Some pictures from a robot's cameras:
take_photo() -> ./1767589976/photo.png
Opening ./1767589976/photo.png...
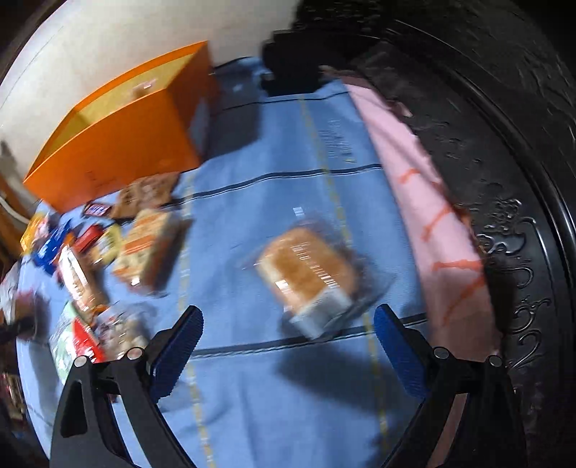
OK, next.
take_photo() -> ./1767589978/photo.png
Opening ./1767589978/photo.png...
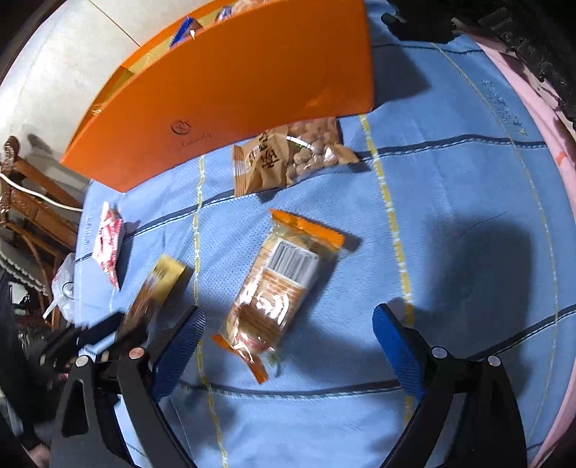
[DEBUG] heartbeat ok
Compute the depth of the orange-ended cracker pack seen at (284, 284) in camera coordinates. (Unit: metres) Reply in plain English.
0.127 m, roughly.
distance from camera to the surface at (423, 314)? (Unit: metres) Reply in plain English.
Roughly 0.117 m.
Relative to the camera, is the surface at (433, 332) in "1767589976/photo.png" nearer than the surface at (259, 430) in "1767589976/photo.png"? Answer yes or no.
no
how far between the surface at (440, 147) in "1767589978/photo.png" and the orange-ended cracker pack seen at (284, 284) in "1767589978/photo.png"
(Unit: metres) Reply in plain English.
My estimate is 0.158 m.
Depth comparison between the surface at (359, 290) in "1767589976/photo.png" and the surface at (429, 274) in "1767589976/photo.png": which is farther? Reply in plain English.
The surface at (429, 274) in "1767589976/photo.png" sits farther back.
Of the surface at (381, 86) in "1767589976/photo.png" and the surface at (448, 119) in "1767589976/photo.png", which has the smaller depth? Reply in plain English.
It's the surface at (448, 119) in "1767589976/photo.png".
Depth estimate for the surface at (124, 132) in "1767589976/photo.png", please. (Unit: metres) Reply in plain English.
I'd estimate 0.164 m.
